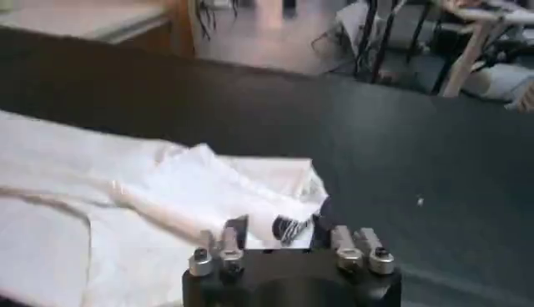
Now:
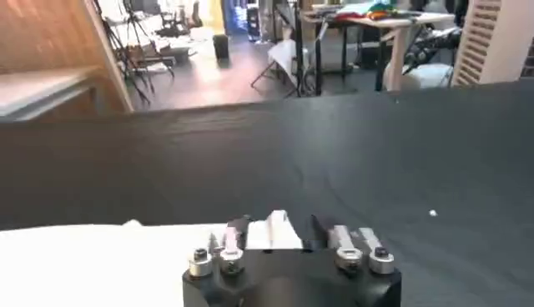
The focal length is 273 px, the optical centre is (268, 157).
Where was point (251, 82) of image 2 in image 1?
[312, 40]
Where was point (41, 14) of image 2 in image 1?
out of view
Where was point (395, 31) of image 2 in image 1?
[477, 24]
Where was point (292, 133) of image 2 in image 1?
[335, 113]
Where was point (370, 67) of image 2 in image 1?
[441, 53]
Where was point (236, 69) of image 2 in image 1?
[300, 22]
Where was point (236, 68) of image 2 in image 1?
[300, 21]
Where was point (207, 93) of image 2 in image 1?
[266, 41]
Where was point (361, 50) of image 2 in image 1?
[439, 31]
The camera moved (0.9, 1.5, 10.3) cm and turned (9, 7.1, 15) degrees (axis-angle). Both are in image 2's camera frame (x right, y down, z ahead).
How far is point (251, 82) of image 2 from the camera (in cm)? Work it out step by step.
Same point in image 1: (312, 40)
Lens distortion: small
With the camera's turn undone = (312, 40) rotated by (-9, -7.1, -15) degrees = (252, 85)
Disparity in y = 85 − 82 = 3 px, too small to triangulate
Depth ≈ 358.9 cm
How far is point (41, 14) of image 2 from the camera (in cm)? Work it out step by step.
Same point in image 1: out of view, so can't triangulate
Depth ≈ 112.9 cm
